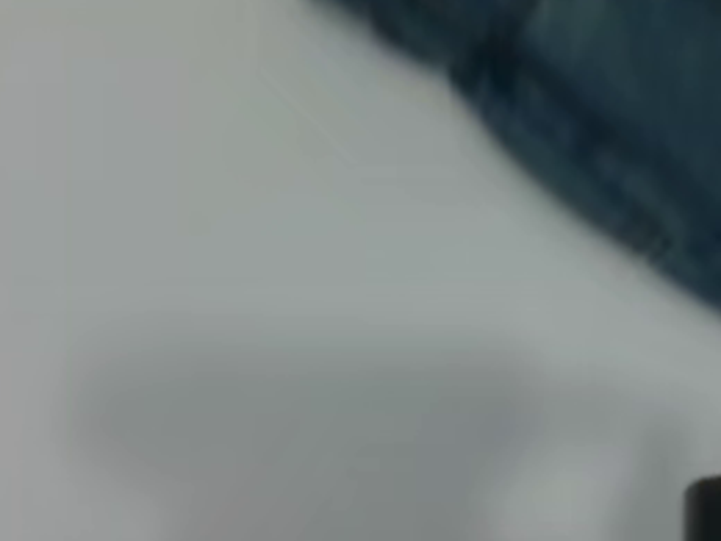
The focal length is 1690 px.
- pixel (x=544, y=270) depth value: 367 millimeters
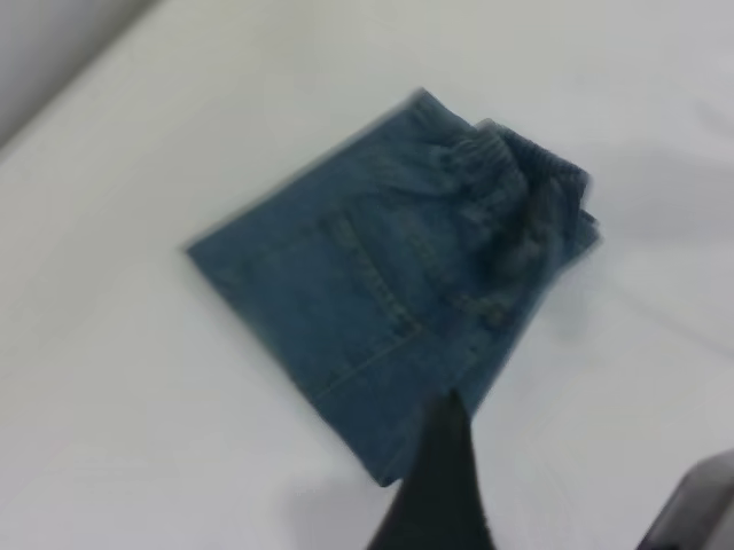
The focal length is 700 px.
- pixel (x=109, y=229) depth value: 560 millimeters
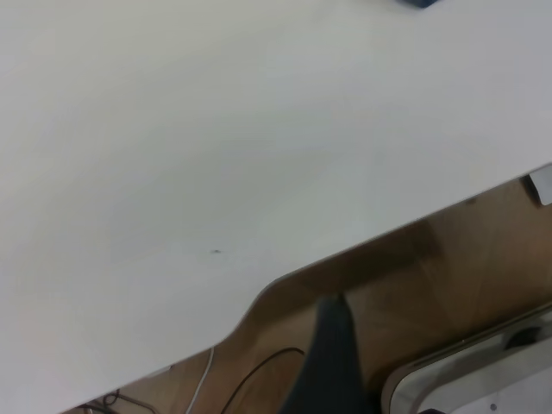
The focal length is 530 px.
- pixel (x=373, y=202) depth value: 385 millimeters
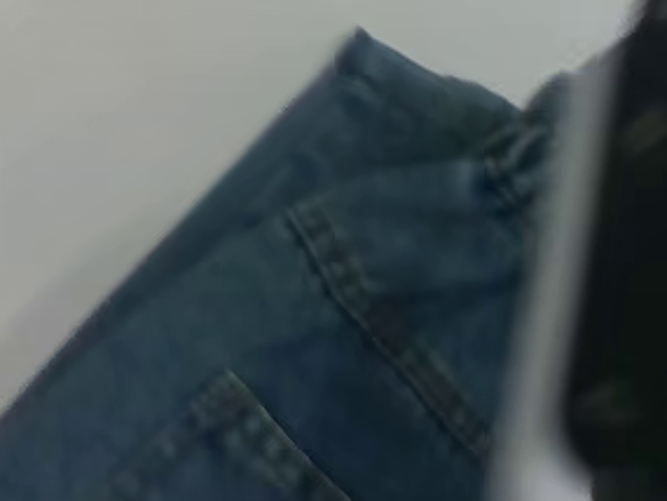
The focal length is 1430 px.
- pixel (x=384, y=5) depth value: 476 millimeters
